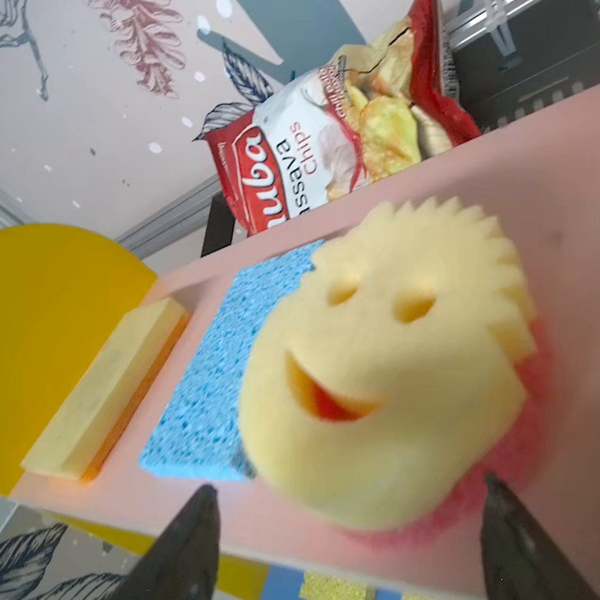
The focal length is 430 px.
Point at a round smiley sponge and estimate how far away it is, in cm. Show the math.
Location: (385, 394)
Endpoints: (295, 502), (498, 223)
Size in pixels = √((498 − 295)² + (502 − 223)²) = 345 px
True size ≈ 9.5 cm
Distance = focal length × true size ÷ size in pixels = 430 × 9.5 ÷ 345 = 11.8 cm
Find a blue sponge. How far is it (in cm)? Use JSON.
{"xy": [194, 447], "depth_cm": 19.0}
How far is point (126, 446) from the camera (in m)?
0.25
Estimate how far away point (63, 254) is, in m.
0.37
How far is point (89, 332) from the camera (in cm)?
37.5
